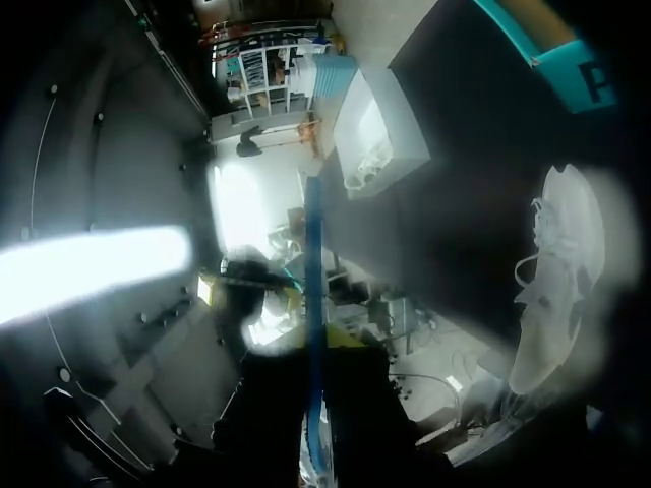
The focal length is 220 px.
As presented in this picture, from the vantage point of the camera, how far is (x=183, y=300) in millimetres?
3415

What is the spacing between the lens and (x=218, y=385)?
11.447 ft

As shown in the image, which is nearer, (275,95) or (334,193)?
(334,193)

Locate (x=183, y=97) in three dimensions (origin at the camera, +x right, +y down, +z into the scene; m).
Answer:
(-2.791, -3.088, 2.963)

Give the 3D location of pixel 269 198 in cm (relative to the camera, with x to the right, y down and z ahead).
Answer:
(-110.1, -105.7, 461.0)

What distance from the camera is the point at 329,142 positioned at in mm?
3873

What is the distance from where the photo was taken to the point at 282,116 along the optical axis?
14.726 ft

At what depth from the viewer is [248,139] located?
4367 millimetres

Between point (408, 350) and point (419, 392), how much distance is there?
64.2 centimetres

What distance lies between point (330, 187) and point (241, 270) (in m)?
1.22

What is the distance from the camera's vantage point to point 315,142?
4789mm

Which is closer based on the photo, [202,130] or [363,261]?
[363,261]

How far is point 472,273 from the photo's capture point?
356 millimetres

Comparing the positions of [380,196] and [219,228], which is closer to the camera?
[380,196]

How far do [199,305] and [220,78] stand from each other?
5032 millimetres

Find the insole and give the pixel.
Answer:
[316, 255]

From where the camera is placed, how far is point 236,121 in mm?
4372

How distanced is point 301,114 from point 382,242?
5007 millimetres
